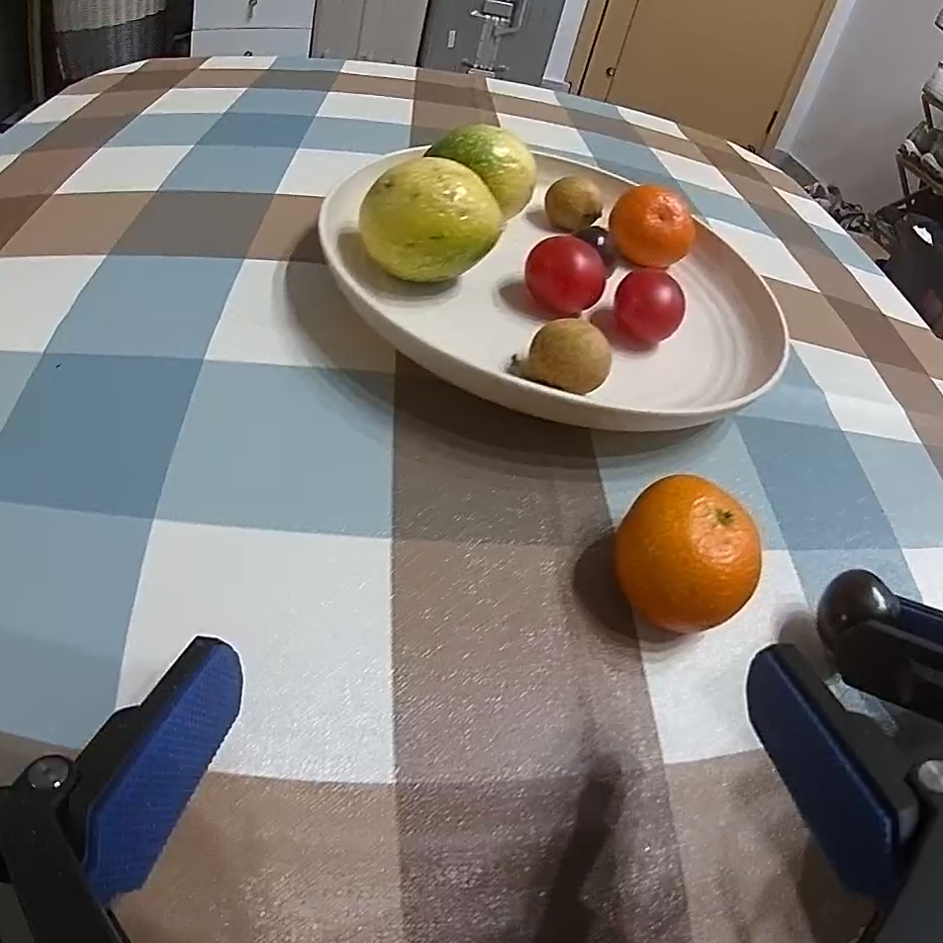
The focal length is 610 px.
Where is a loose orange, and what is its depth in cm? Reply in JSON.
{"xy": [690, 552], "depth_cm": 14.0}
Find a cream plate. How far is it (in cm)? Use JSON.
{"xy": [719, 362], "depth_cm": 24.2}
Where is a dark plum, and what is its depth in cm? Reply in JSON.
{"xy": [860, 605], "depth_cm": 14.8}
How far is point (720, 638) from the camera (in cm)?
16.1
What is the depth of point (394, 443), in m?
0.18
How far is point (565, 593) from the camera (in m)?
0.16
